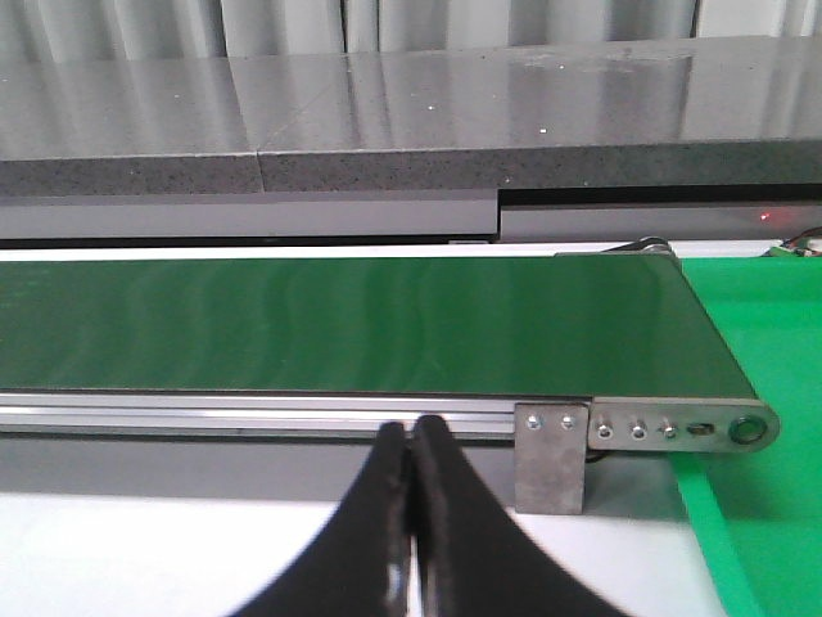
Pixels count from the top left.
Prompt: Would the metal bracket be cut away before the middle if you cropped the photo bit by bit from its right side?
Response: Yes

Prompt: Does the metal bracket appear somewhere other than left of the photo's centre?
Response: Yes

